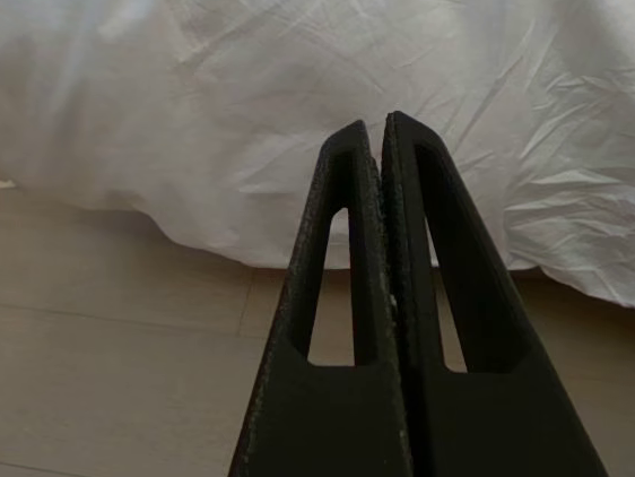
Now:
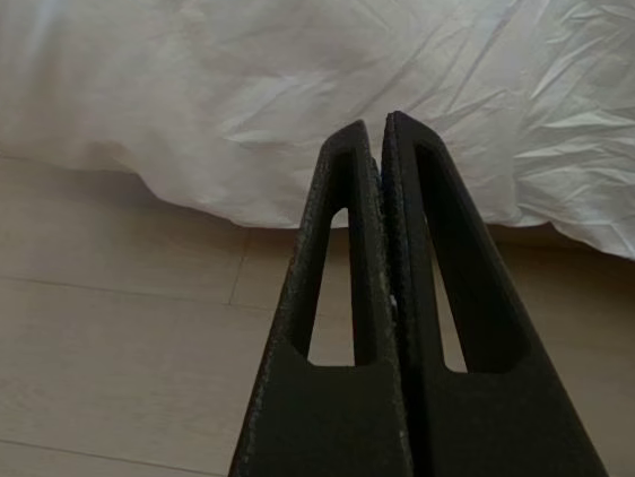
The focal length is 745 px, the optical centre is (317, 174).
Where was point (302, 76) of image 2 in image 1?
[307, 135]
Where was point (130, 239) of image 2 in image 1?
[142, 270]
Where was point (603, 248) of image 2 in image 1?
[588, 291]
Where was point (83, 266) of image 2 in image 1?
[97, 297]
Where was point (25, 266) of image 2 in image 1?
[42, 296]
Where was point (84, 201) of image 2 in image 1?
[97, 233]
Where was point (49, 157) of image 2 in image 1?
[67, 199]
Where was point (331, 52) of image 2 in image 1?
[335, 115]
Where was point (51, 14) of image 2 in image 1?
[74, 76]
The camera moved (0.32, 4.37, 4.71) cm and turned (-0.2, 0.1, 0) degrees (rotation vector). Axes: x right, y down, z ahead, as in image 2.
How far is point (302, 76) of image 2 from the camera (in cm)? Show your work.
In image 1: (307, 135)
Lens distortion: small
With the camera's turn undone = (307, 135) rotated by (0.2, -0.1, 0) degrees = (306, 132)
Shift in y = 132 - 76 = 56 px
Pixels from centre = 132 - 174 = -42 px
Depth = (focal length × move down - pixels from centre × move ahead) / shift = (745 × 4.37 - (-42) × 4.71) / 56 = (3255.65 - (-197.82)) / 56 = 3453.47 / 56 = 61.7 cm
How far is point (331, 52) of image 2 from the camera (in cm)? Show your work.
In image 1: (335, 115)
Lens distortion: small
With the camera's turn undone = (335, 115) rotated by (0.2, -0.1, 0) degrees = (334, 112)
Shift in y = 112 - 52 = 60 px
Pixels from centre = 112 - 174 = -62 px
Depth = (focal length × move down - pixels from centre × move ahead) / shift = (745 × 4.37 - (-62) × 4.71) / 60 = (3255.65 - (-292.02)) / 60 = 3547.67 / 60 = 59.1 cm
